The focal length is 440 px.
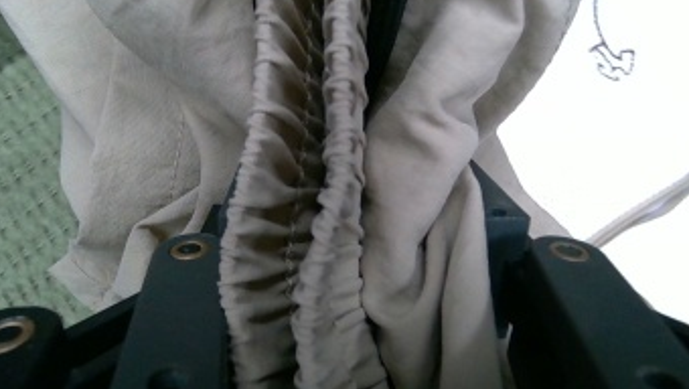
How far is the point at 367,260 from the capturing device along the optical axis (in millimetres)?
74

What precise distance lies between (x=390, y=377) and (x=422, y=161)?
0.123 ft

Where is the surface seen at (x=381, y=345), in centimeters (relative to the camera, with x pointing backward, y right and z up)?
(-7.4, 0.6, -2.5)

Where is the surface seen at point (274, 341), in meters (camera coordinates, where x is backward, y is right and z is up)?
(-0.066, -0.010, -0.022)

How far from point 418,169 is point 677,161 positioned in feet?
1.064

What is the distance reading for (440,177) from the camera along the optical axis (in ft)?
0.246

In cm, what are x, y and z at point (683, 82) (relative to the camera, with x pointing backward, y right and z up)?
(-32.7, 24.6, 8.2)

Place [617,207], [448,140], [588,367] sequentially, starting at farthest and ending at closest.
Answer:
[617,207] > [448,140] > [588,367]

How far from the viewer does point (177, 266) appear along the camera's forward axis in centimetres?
7.2

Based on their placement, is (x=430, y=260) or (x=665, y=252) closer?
(x=430, y=260)

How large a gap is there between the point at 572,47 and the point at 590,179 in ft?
0.303

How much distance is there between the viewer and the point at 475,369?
0.228 feet

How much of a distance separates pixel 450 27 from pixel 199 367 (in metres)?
0.065

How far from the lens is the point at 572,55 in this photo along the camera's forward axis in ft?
1.003

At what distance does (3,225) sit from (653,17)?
485 mm

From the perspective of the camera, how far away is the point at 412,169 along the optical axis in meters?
0.074

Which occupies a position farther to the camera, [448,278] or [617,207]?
[617,207]

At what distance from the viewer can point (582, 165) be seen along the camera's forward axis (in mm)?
299

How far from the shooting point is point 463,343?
7.0cm

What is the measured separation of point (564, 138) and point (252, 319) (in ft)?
0.963

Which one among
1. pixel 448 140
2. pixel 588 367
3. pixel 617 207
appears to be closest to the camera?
pixel 588 367

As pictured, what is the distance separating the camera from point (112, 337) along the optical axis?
2.72 inches

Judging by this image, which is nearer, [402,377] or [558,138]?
[402,377]
